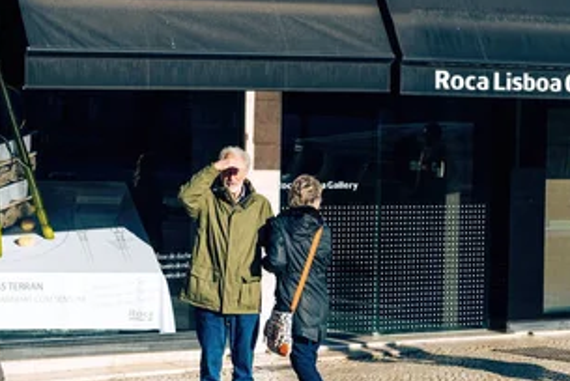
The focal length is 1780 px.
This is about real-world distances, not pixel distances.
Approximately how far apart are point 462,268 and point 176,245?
116 inches

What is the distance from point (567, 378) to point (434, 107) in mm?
3176

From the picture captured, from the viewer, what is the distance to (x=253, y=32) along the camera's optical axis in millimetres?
13053

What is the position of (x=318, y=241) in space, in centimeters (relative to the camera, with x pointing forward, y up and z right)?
(1087, -31, 21)

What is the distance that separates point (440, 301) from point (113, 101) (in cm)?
379

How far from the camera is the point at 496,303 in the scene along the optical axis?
16.3 m

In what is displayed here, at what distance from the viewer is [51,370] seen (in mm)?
13797

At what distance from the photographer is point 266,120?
1474cm

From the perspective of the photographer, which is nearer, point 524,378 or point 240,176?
point 240,176

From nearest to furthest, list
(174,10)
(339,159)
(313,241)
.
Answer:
(313,241) → (174,10) → (339,159)

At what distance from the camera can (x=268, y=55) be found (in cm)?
1300

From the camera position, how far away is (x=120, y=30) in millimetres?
12563

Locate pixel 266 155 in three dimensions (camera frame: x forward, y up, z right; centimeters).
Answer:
(1473, 29, -15)

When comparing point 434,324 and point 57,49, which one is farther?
point 434,324

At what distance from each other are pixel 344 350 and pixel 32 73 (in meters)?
4.23

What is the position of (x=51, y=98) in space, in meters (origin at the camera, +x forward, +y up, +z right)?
(13.93, 0.72, -1.83)

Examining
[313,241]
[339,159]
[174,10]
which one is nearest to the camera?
[313,241]

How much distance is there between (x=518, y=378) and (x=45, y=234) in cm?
389

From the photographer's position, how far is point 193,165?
1440 centimetres

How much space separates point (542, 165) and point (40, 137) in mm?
4809

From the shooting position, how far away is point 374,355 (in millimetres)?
14993

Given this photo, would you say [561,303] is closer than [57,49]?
No

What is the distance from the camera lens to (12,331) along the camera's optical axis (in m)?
13.9
